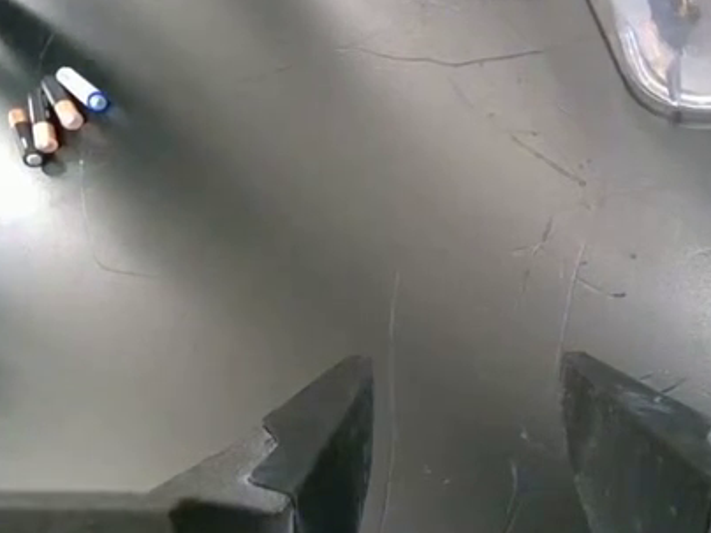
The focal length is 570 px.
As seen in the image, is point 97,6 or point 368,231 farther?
point 97,6

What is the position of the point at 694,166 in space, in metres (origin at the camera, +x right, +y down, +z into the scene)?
(0.096, -0.028, 0.153)

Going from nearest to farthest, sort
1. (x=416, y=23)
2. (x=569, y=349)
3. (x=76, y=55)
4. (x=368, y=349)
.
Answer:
(x=569, y=349), (x=368, y=349), (x=416, y=23), (x=76, y=55)

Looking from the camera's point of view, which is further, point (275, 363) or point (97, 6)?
point (97, 6)

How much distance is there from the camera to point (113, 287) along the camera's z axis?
0.262 meters

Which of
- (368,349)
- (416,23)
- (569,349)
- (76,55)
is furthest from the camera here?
(76,55)

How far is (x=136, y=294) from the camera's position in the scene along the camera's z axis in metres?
0.252

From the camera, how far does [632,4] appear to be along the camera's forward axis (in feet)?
0.591

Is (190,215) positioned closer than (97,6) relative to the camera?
Yes

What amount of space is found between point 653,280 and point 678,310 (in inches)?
0.40

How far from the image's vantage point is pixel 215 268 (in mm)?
233

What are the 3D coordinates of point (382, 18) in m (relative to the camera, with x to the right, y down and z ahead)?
(0.012, -0.102, 0.236)

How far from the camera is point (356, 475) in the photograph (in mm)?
86

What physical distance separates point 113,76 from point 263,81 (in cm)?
11.2

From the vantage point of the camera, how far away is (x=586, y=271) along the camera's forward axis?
15.9 centimetres

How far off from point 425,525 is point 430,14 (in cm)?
18.4

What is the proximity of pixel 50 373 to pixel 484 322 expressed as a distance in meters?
0.201

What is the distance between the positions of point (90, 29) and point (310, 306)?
0.849 feet

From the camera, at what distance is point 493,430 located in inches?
6.17

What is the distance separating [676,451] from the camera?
0.209 ft

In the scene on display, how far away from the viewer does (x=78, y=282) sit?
27.6 cm

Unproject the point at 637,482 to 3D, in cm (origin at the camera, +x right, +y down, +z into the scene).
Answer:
(3.7, 2.9, 7.2)

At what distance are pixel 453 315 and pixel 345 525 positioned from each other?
0.102 metres
